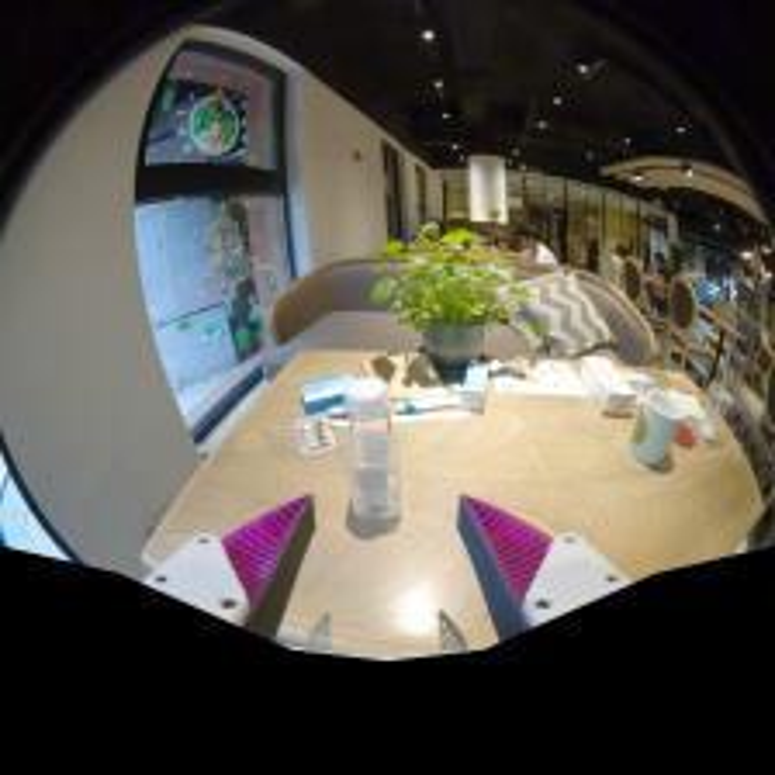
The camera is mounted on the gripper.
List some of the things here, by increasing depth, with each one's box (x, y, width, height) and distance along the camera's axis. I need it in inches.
- clear plastic bottle: [343, 377, 58, 142], 10.9 in
- pill blister pack: [294, 415, 42, 38], 18.6 in
- blue and white box: [464, 360, 24, 52], 20.3 in
- green potted plant: [374, 221, 155, 149], 20.4 in
- blue and white box: [301, 374, 55, 41], 20.8 in
- patterned cushion: [509, 273, 107, 87], 45.7 in
- beige sofa: [263, 256, 391, 125], 64.6 in
- chair: [599, 253, 17, 34], 114.9 in
- white pendant lamp: [467, 156, 42, 69], 157.3 in

